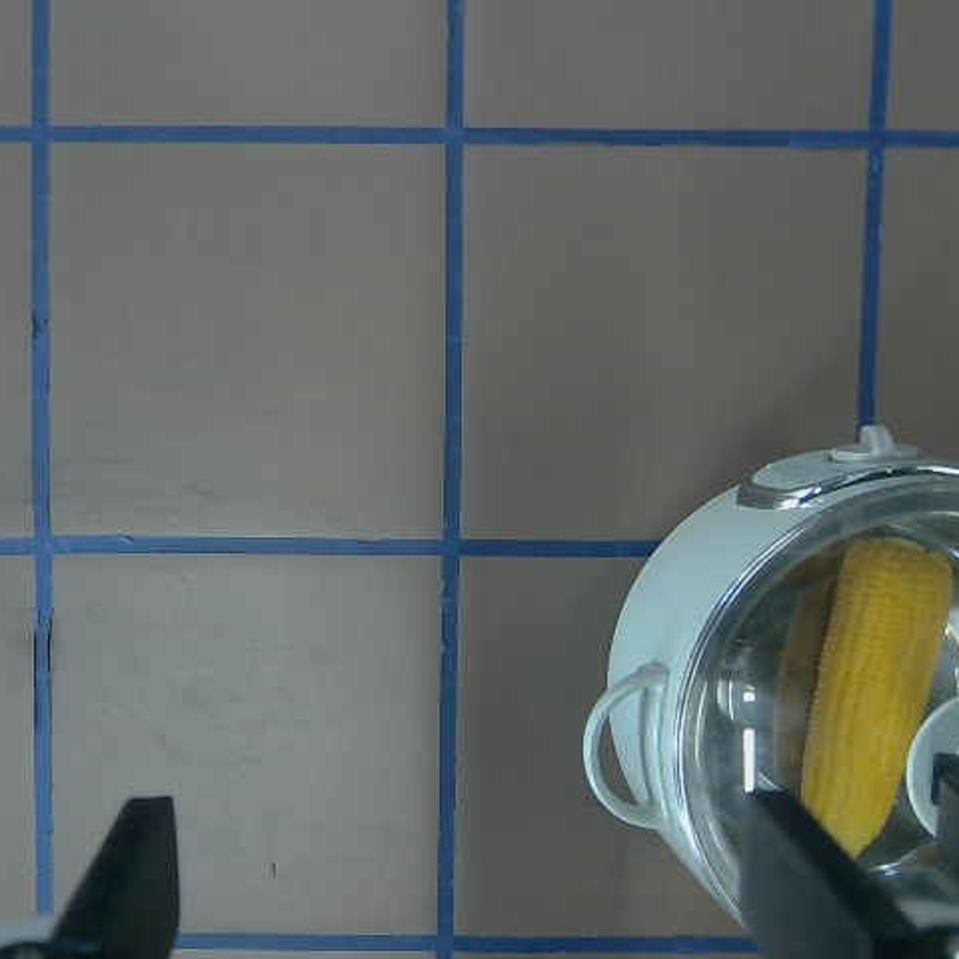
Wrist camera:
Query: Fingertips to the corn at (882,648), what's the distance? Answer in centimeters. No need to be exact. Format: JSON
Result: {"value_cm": 37}
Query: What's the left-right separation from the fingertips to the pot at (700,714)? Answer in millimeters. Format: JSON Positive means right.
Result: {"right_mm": 131}
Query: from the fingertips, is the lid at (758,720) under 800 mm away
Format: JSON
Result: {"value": true}
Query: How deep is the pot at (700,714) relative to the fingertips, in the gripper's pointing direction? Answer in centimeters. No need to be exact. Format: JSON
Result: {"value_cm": 25}
